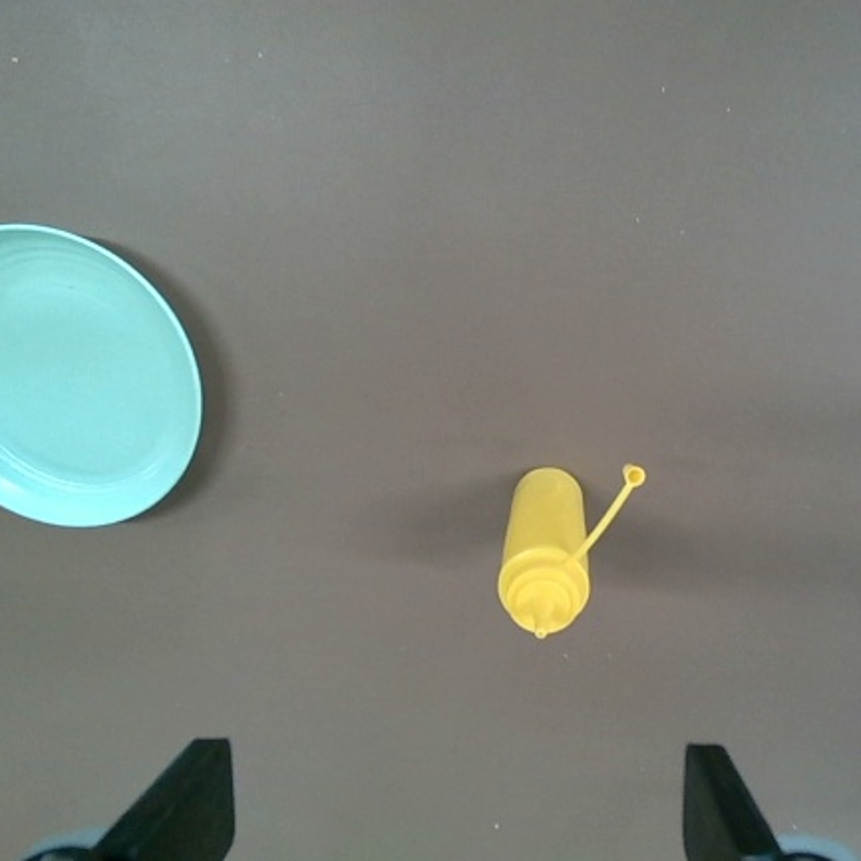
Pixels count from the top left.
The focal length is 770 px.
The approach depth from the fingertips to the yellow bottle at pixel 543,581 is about 8.6 inches.
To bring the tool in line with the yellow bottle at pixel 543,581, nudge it right.
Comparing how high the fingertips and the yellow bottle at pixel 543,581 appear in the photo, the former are lower.
